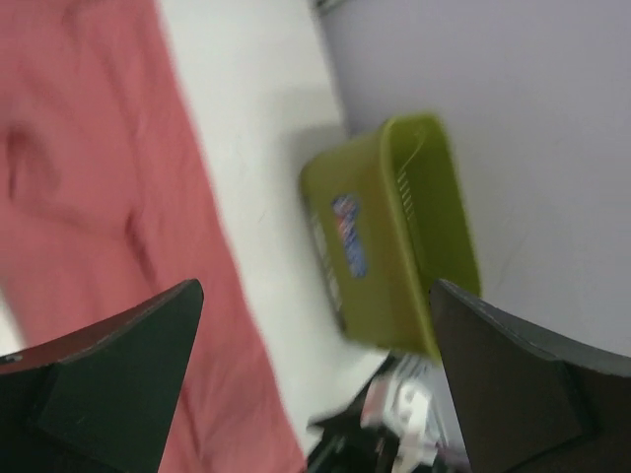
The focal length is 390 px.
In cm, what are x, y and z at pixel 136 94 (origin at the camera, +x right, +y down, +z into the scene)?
(-19.1, -17.2, 41.7)

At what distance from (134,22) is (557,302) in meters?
0.764

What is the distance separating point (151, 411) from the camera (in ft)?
0.347

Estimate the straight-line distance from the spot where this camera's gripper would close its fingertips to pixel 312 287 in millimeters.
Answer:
465

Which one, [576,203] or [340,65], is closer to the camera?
[576,203]

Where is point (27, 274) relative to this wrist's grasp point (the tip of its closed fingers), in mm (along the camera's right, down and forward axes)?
(-241, 3, 178)

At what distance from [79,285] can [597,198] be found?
71.4cm

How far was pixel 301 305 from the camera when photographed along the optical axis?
1.929 feet

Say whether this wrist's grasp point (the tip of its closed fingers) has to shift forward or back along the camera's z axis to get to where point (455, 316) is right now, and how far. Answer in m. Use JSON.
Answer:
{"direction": "back", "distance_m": 0.029}

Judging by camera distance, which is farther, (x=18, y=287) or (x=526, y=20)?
(x=526, y=20)

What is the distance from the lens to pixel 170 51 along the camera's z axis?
452 millimetres

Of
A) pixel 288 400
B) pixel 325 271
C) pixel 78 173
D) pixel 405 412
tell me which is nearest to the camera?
pixel 405 412

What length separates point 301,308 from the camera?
58.7cm

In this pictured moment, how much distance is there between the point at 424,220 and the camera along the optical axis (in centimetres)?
75.5

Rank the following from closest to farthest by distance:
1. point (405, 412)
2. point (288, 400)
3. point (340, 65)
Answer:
point (405, 412) → point (288, 400) → point (340, 65)

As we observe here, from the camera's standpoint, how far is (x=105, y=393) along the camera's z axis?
0.084 m

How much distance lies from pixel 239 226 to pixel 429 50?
47.1 centimetres

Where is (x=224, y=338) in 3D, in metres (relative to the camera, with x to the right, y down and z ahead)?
(-0.102, 0.104, 0.453)

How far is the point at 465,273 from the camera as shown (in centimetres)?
73.6

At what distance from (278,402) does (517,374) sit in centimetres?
46.8

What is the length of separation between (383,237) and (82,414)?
18.71 inches

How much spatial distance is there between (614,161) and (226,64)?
593 mm

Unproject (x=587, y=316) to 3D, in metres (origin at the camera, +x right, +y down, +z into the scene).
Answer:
(0.475, 0.114, 0.645)

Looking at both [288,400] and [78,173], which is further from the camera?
[288,400]

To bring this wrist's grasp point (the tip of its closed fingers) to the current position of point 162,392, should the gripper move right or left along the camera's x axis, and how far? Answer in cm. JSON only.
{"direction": "left", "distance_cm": 4.2}

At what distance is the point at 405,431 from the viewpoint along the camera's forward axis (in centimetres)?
29.5

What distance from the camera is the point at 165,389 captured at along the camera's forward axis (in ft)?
0.379
